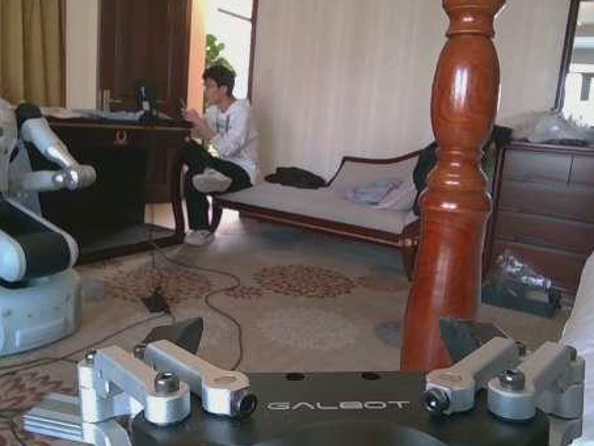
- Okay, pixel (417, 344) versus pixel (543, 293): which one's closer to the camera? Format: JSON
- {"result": "pixel (417, 344)"}
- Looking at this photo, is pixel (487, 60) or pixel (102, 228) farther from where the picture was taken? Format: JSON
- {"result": "pixel (102, 228)"}
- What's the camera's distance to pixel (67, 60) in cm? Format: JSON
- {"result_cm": 448}
